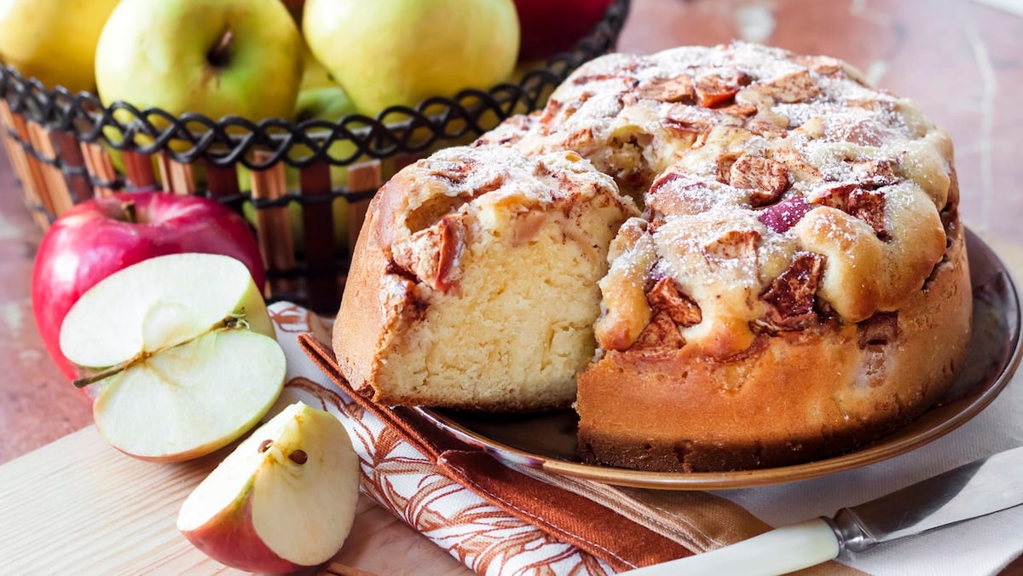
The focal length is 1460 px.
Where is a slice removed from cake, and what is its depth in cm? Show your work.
Position in the image: (479, 281)
Opposite edges: (358, 390), (599, 172)
Span in the image = √((599 − 358)² + (390 − 172)²) = 325 px
Physical span ≈ 10.4 cm
Depth = focal length × physical span ÷ span in the image = 1460 × 10.4 ÷ 325 = 46.7 cm
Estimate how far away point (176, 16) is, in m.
0.577
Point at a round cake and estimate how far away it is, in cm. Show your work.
Position in the image: (750, 258)
Opposite edges: (510, 119), (950, 375)
Span in the image = √((950 − 510)² + (375 − 119)²) = 509 px
Physical span ≈ 16.1 cm
Depth = focal length × physical span ÷ span in the image = 1460 × 16.1 ÷ 509 = 46.2 cm
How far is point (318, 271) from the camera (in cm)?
61.4
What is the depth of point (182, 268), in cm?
54.0
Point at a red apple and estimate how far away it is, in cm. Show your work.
Position in the image: (128, 245)
Opposite edges: (31, 284), (232, 212)
Span in the image = √((232 − 31)² + (284 − 212)²) = 214 px
Physical span ≈ 8.3 cm
Depth = focal length × physical span ÷ span in the image = 1460 × 8.3 ÷ 214 = 56.6 cm
